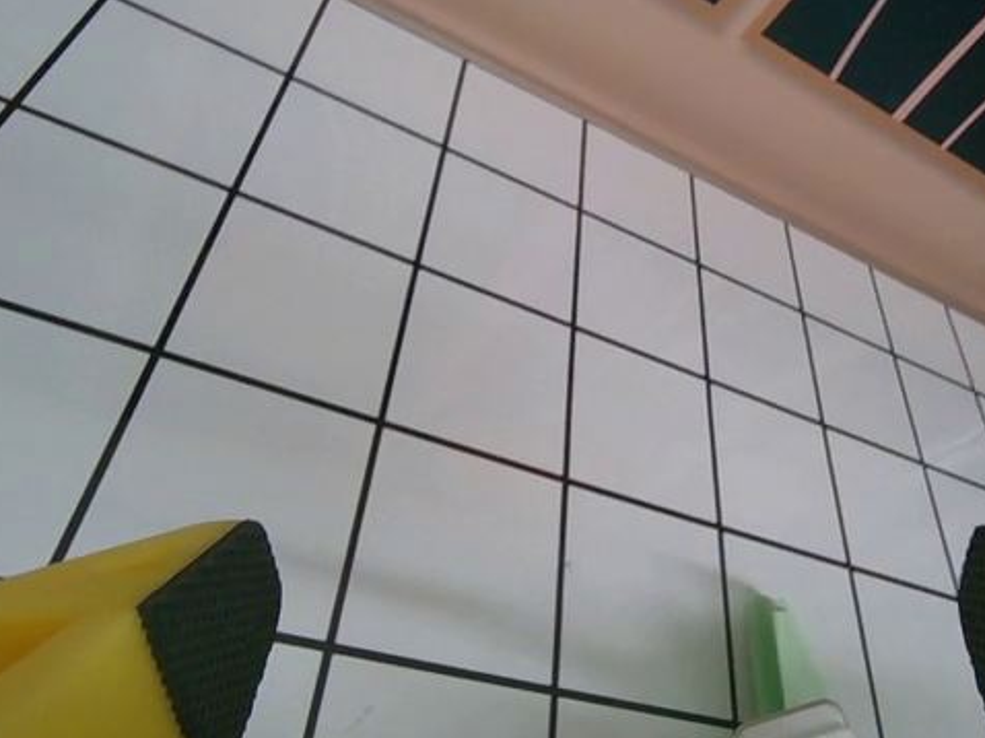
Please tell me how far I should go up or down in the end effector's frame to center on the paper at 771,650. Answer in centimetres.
down: 29.2
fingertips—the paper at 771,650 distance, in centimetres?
37.4
